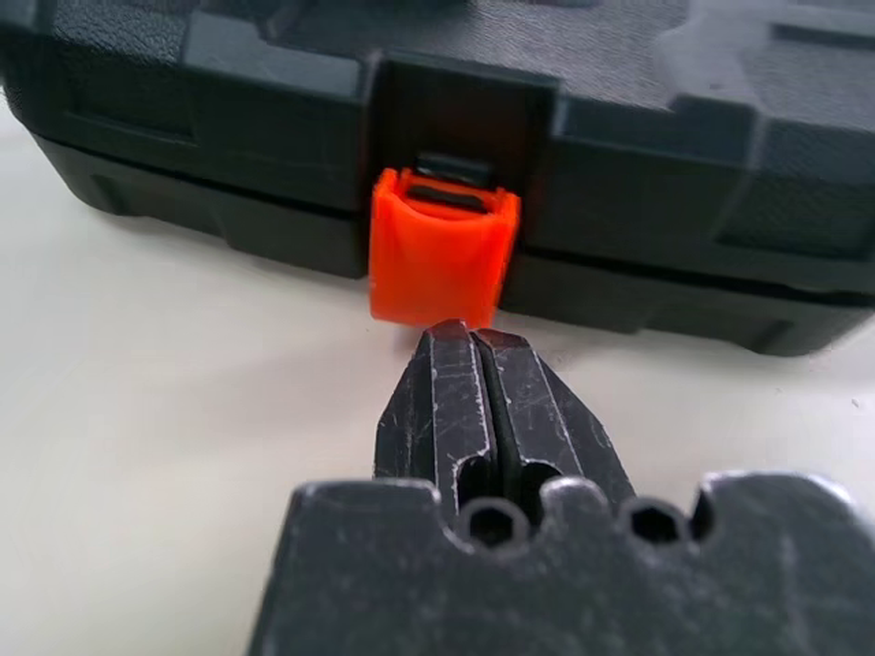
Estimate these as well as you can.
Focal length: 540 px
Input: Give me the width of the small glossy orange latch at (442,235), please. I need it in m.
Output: Somewhere near 0.027 m.
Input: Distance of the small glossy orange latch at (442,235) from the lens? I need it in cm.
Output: Looks like 9.9 cm.
